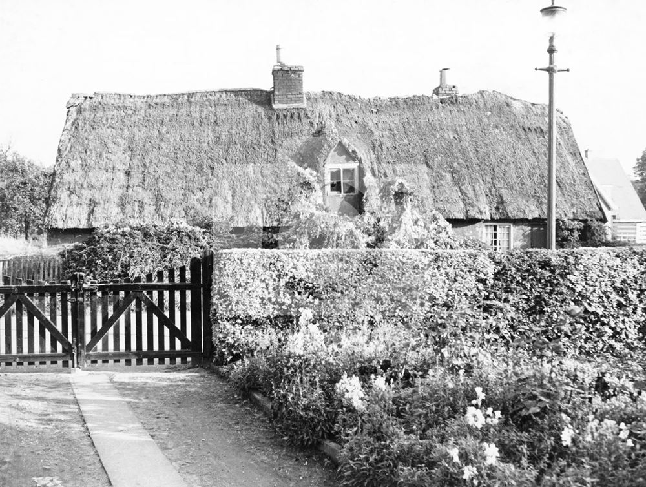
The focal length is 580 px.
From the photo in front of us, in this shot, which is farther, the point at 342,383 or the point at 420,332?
the point at 420,332

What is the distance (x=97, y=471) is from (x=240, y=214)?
14.7 meters

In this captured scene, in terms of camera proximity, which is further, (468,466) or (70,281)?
(70,281)

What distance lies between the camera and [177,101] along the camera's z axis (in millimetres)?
22453

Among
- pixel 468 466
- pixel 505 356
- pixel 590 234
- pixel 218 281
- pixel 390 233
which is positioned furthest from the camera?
pixel 590 234

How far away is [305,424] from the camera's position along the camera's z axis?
519 centimetres

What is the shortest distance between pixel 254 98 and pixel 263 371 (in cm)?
1783

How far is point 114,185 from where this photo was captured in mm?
19672

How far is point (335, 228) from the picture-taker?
14.5 meters

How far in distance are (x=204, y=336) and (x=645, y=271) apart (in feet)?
21.3

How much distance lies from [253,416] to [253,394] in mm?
350

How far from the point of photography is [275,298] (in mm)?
7867

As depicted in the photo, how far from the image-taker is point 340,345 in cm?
647

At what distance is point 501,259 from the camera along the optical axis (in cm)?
819

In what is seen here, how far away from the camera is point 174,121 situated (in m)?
21.7

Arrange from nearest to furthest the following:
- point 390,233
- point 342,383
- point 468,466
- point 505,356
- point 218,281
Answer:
point 468,466, point 342,383, point 505,356, point 218,281, point 390,233

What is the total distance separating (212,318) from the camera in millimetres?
7867

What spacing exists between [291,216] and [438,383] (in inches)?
449

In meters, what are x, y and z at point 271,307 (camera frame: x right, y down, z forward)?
(-0.70, 0.87, 7.83)

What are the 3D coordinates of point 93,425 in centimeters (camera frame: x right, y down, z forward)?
(-230, 182, 577)

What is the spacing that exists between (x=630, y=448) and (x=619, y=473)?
35cm

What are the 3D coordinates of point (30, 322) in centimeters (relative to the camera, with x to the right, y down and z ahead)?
(-392, 106, 769)
